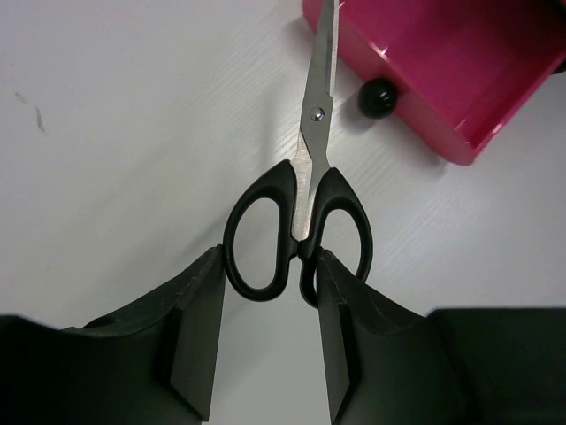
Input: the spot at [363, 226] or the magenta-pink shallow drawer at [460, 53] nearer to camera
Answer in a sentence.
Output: Weighing the spot at [363, 226] against the magenta-pink shallow drawer at [460, 53] for camera distance, the nearer is the spot at [363, 226].
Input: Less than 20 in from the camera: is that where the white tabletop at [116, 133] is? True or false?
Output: True
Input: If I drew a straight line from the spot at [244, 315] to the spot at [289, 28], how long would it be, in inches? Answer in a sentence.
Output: Taking depth into account, the spot at [244, 315] and the spot at [289, 28] are 9.2 in apart.
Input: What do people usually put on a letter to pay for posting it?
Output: A postage stamp
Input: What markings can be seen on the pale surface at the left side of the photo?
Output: Small brownish scuff marks
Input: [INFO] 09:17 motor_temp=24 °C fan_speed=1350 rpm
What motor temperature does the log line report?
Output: 24 °C
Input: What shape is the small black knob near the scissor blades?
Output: Round, like a ball
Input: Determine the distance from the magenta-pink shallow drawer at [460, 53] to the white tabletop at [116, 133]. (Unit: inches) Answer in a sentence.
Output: A straight line from the magenta-pink shallow drawer at [460, 53] to the white tabletop at [116, 133] would be 11.4 in long.
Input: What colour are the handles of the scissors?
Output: The handles of the scissors are black.
